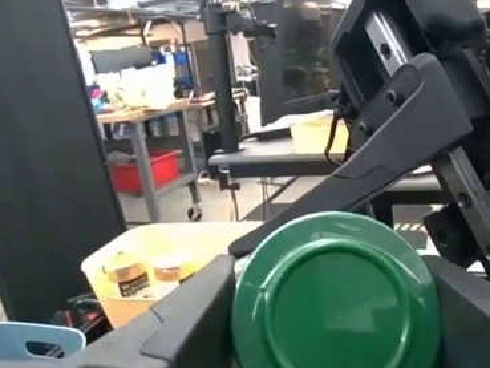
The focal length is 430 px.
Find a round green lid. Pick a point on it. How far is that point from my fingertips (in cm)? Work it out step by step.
Where the fingertips would meet: at (331, 273), depth ≈ 11.0 cm
Round green lid: at (335, 303), depth ≈ 9.0 cm
Forward = object depth - fingertip depth = 9.0 - 11.0 = -2.0 cm
Right of the fingertips ≈ -0.1 cm
Down from the fingertips ≈ 0.3 cm
Total distance = √(forward² + right² + down²) = √((-2.0)² + (-0.1)² + 0.3²) = 2.0 cm
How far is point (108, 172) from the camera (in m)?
2.004
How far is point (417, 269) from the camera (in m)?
0.094
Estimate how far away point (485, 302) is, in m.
0.078
